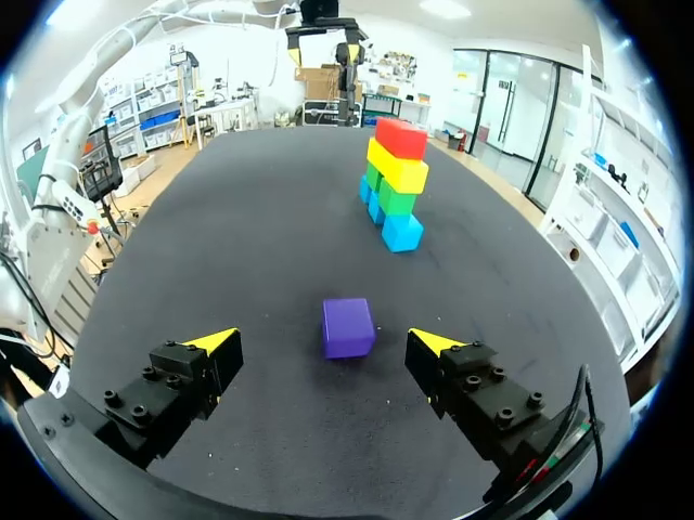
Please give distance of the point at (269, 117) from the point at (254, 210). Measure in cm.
403.5
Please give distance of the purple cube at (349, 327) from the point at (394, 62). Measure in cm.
520.0
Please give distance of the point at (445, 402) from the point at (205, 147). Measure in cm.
66.3
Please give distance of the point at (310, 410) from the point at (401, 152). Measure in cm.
21.9
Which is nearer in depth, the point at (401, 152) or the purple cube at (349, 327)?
purple cube at (349, 327)
